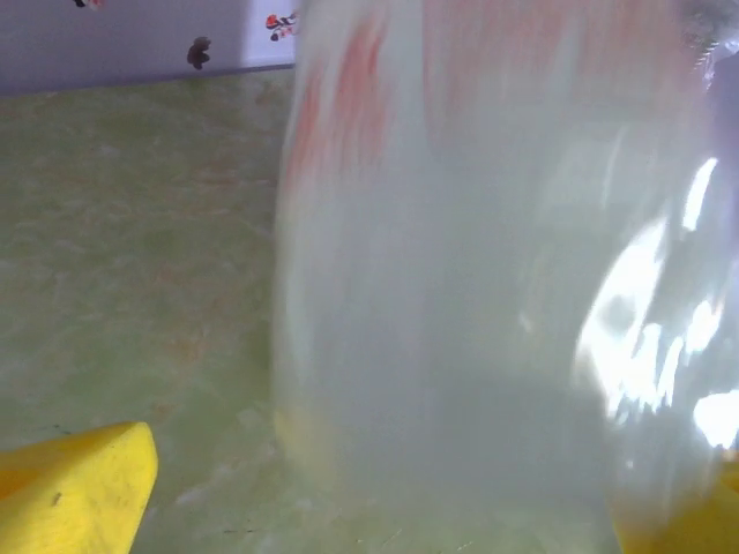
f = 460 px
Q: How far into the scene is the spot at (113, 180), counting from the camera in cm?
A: 41.7 cm
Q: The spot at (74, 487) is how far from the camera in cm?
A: 7.1 cm
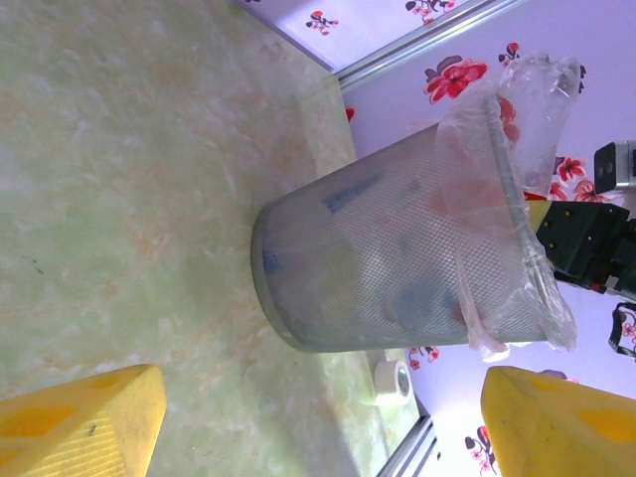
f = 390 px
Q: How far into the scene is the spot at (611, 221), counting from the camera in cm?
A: 29.9 cm
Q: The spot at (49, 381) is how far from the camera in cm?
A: 25.0 cm
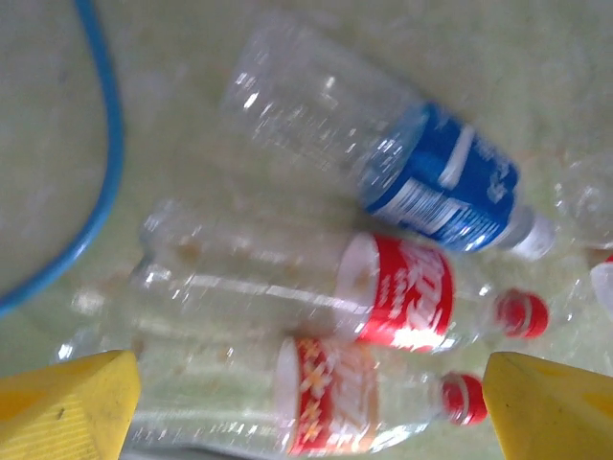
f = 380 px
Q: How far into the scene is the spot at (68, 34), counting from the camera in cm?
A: 19.8 cm
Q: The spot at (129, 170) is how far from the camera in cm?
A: 21.2 cm
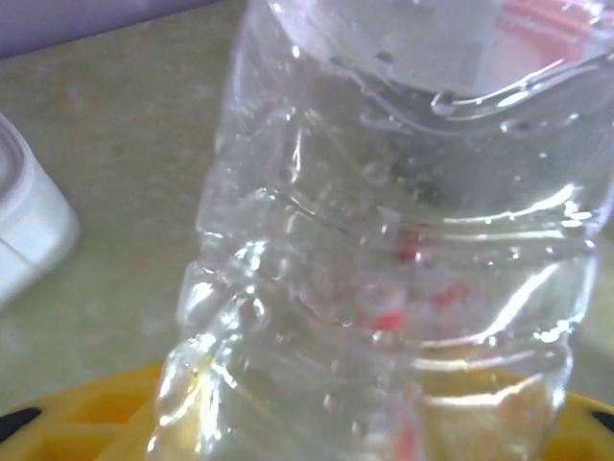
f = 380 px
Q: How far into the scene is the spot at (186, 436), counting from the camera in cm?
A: 7.0 cm
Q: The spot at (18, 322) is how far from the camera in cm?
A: 27.6 cm
